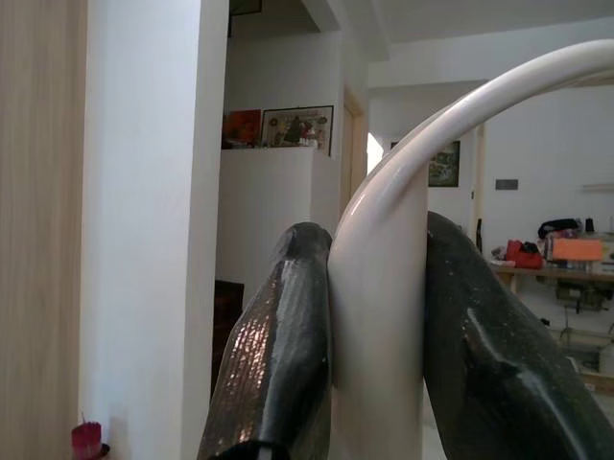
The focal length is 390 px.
Question: Has point (x=276, y=273) got more than 50mm of space between it and the camera?
A) No B) Yes
Answer: B)

Question: Need depth of point (x=366, y=439) from the camera.
A) 39mm B) 297mm C) 77mm D) 151mm
Answer: C)

Question: Please tell me the depth of point (x=452, y=136) as seen from the camera.
A) 182mm B) 109mm C) 66mm
Answer: C)

Question: Point (x=389, y=207): more than 40mm from the lens or not?
A) Yes B) No
Answer: A)

Question: Where along the depth axis is point (x=464, y=112), counting from the camera?
A) 149mm B) 64mm C) 97mm D) 41mm
Answer: B)

Question: Depth to point (x=405, y=297), please.
A) 42mm B) 74mm
Answer: B)

Question: Is point (x=318, y=279) more distant from the camera than 50mm?
A) No B) Yes
Answer: B)

